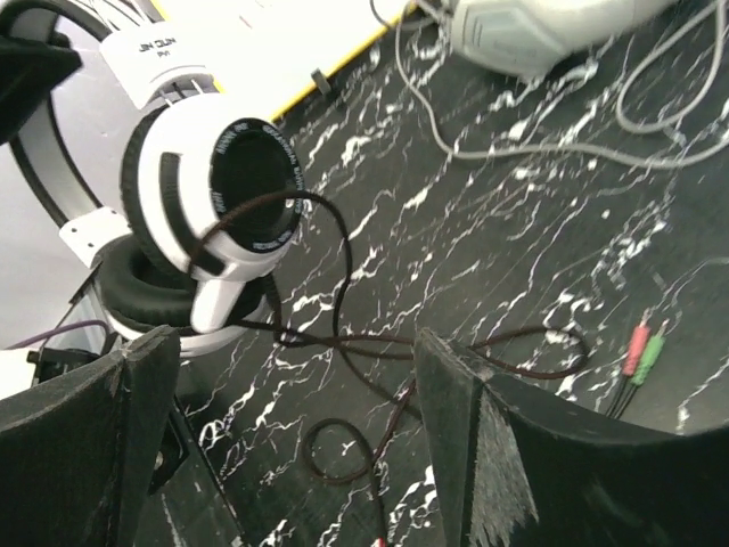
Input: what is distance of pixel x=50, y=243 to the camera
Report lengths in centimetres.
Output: 70.1
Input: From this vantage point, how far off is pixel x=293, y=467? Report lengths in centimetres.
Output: 44.7
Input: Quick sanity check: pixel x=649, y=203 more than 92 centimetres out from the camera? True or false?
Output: False.
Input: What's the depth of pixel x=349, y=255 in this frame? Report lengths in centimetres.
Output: 51.1
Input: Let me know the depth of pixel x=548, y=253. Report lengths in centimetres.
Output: 41.1
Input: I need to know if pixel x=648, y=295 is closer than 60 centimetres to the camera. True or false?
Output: True.
